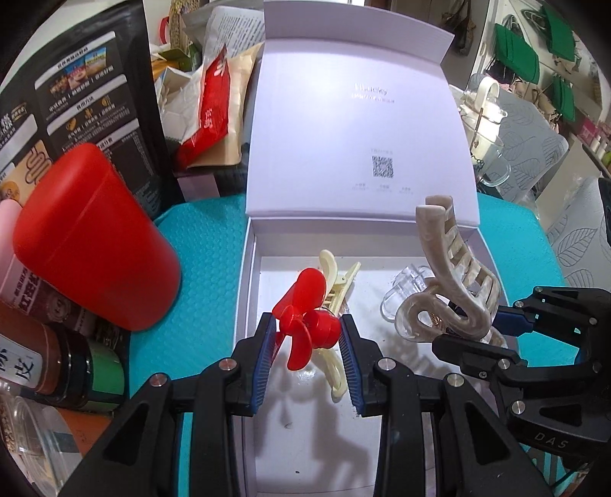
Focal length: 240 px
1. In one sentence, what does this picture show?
Black robotic grippers are working over an open white box of hair clips on a cluttered teal surface.
2. Depth-wise, which is further back, the yellow clip @ (x=338, y=282) or the teal mat @ (x=205, y=276)?
The teal mat
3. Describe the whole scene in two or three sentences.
An open white box sits on a teal surface, holding hair clips, with black gripper jaws in front of it and a red propeller-like piece between two of them. Another black gripper on the right holds a beige claw clip over the box. Jars, a red container and packets clutter the left side, and green items hang in the background at the upper right.
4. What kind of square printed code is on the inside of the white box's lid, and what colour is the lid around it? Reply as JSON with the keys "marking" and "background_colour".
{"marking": "QR code", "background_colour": "white"}
5. how much further is the open white box @ (x=251, y=276) than the red fan @ (x=305, y=324) from the cam
6.8 centimetres
